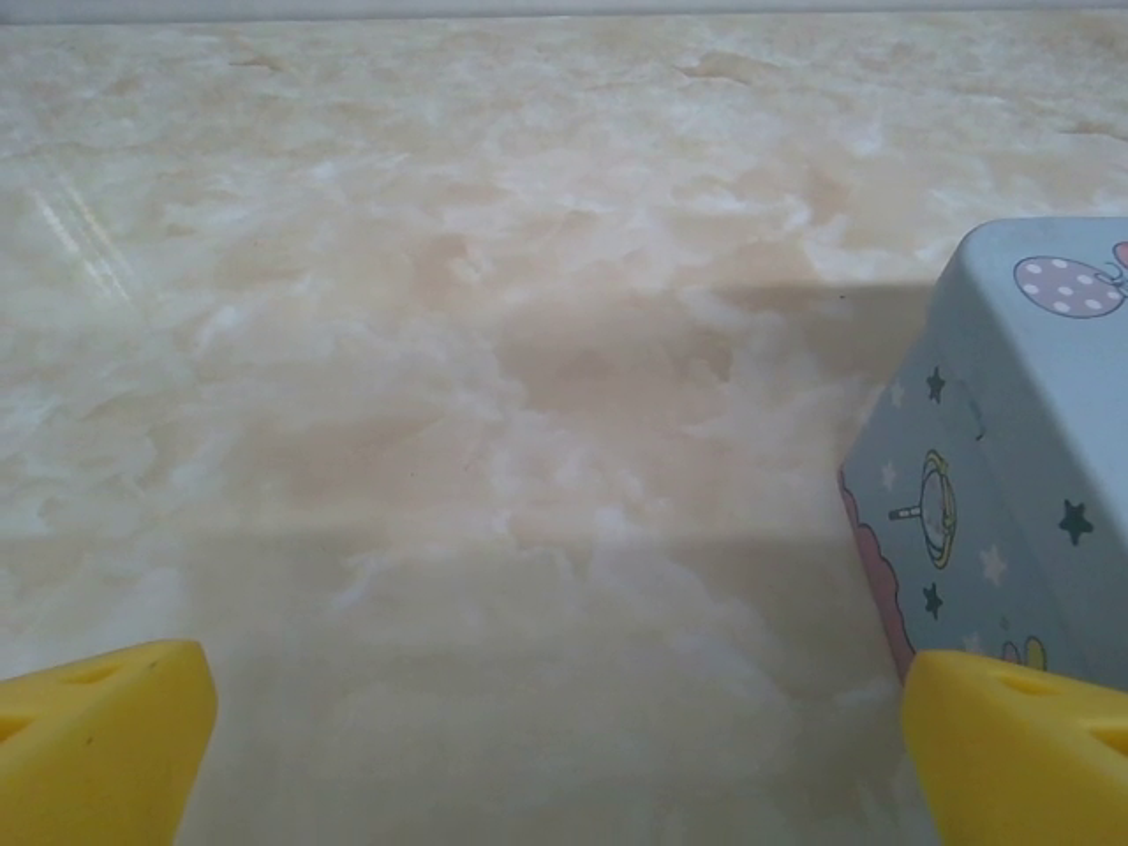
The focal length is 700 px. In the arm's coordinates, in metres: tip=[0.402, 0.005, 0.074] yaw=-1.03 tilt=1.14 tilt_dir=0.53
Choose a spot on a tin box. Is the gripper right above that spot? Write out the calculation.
Tin box: at (1005, 441)
Spot straight below the gripper: (549, 784)
Gap right in the image ≈ 0.074 m
Gap up in the image ≈ 0.038 m
Image right, in the arm's axes = (cos(yaw), sin(yaw)) = (cos(-1.03), sin(-1.03)) = (0.515, -0.857)
Image up, in the arm's axes = (-sin(yaw), cos(yaw)) = (0.857, 0.515)
Move = gap right · image right + gap up · image up = 0.074 · (0.515, -0.857) + 0.038 · (0.857, 0.515) = (0.071, -0.044) m
New position = tip + move = (0.402, 0.005) + (0.071, -0.044) = (0.473, -0.039) m
Length of the move = √(0.071² + (-0.044)²) = 0.084 m
Lined up (within 0.02 m)? 0.084 ≥ 0.02, so no
